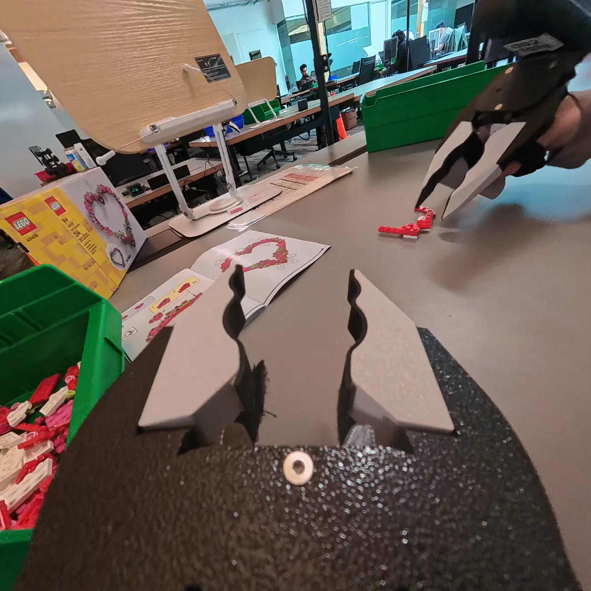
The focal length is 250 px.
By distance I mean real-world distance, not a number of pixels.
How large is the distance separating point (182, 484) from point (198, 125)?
533 mm

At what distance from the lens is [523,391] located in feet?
0.489

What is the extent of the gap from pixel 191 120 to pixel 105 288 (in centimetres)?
30.0

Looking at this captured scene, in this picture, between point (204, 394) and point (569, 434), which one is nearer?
point (204, 394)

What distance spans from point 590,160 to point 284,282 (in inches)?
17.34

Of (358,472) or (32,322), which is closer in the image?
(358,472)

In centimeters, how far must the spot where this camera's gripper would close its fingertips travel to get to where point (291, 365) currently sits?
8.8

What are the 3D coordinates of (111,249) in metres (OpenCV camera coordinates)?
(-0.288, -0.073, 0.389)

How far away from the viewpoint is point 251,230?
1.385 ft

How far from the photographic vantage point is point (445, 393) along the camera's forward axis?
0.068 meters

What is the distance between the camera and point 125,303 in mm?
337

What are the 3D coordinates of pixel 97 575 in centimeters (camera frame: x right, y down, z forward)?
(-3.0, 4.2, 3.8)

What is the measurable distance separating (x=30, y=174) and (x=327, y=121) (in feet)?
23.503

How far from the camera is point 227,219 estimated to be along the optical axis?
476 millimetres

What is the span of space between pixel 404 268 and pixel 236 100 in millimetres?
463

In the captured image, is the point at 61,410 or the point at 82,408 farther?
the point at 61,410

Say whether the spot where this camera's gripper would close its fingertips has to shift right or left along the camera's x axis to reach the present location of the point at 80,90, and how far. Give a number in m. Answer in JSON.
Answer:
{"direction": "left", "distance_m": 0.280}

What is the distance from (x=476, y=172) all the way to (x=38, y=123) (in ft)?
24.995

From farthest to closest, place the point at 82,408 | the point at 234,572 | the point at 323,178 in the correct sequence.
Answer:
the point at 323,178, the point at 82,408, the point at 234,572

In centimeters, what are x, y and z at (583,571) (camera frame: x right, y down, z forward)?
(11.4, 10.9, 9.8)

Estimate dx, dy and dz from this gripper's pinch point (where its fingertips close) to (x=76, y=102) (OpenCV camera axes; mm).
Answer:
(-282, -234, 167)

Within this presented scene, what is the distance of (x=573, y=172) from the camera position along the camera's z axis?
0.320m

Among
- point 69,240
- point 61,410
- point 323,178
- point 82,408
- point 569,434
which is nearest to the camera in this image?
point 569,434

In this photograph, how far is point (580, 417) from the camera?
134mm

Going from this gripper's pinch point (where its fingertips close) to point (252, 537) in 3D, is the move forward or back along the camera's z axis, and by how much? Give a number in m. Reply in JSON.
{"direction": "back", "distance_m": 0.111}

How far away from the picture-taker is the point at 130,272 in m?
0.408

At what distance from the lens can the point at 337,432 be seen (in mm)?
157
